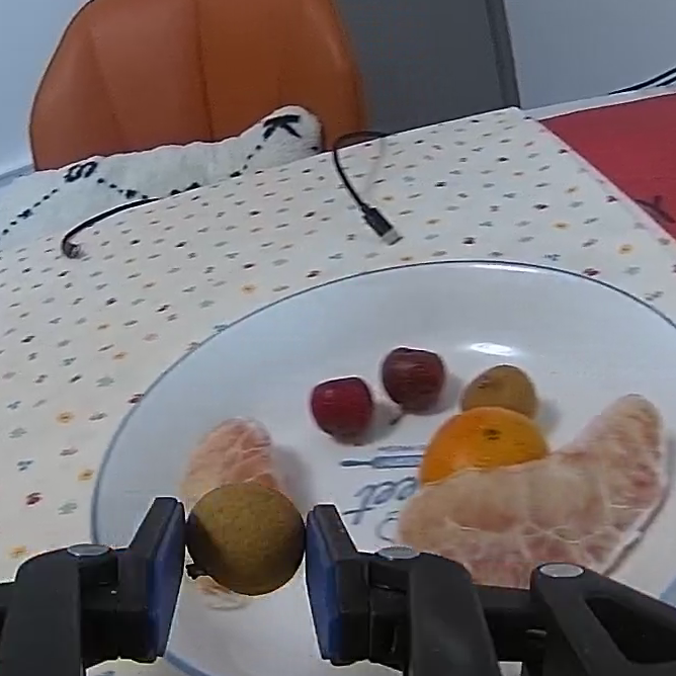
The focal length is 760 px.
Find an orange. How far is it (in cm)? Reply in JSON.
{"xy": [479, 439], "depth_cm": 21.7}
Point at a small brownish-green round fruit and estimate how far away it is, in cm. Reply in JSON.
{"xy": [501, 385], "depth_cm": 25.1}
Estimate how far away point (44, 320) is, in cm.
47.1
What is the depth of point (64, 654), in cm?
6.9
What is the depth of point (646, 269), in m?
0.328
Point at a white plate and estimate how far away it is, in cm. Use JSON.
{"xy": [591, 343], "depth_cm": 26.4}
